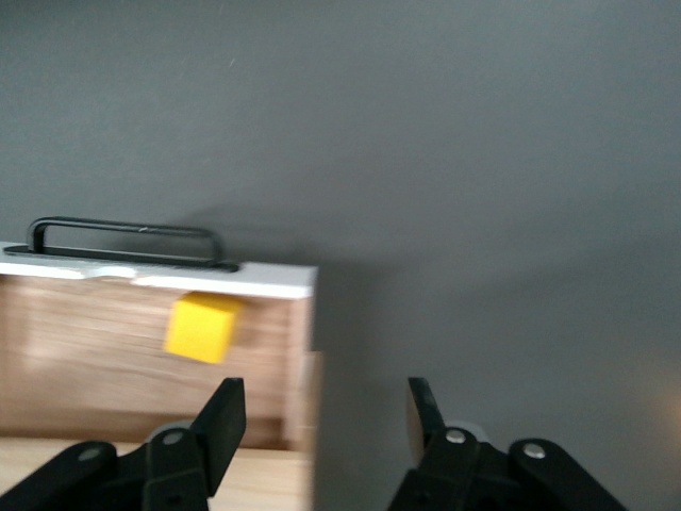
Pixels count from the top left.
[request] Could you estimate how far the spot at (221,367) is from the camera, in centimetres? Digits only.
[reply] 40.9
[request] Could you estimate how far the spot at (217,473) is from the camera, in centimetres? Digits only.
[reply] 12.6
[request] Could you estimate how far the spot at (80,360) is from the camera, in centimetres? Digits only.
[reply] 40.3
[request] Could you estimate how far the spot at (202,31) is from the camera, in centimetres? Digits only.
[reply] 45.2
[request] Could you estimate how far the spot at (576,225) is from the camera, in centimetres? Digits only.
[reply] 51.2
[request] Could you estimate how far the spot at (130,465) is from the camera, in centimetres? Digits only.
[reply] 11.0
